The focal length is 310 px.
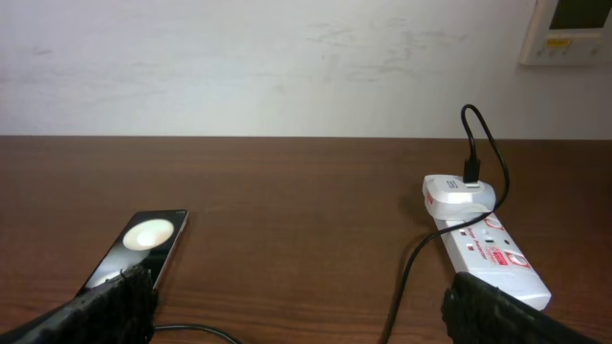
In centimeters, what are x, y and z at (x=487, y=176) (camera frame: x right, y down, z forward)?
(28.8, 0.8, 48.2)

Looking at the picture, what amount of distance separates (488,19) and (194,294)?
59.0 centimetres

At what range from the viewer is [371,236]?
365 millimetres

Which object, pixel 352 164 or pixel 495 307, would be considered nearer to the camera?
pixel 495 307

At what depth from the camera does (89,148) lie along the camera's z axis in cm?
61.2

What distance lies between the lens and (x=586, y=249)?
34.0cm

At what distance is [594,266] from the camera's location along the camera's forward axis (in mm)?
319

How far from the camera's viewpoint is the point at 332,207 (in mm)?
417

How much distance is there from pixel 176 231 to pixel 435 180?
312mm

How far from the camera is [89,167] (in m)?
0.538

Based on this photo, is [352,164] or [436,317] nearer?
[436,317]

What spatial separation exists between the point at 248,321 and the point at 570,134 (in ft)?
2.219

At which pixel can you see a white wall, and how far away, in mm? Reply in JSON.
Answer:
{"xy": [287, 67], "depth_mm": 569}

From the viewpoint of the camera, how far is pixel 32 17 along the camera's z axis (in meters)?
0.556

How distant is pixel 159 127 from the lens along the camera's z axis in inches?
25.43

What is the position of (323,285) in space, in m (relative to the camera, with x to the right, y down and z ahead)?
(0.020, 0.113, 0.305)

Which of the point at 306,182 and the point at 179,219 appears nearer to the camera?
the point at 179,219

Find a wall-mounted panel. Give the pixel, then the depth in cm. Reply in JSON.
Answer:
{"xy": [569, 29], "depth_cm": 49.2}

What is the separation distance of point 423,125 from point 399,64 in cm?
13.0
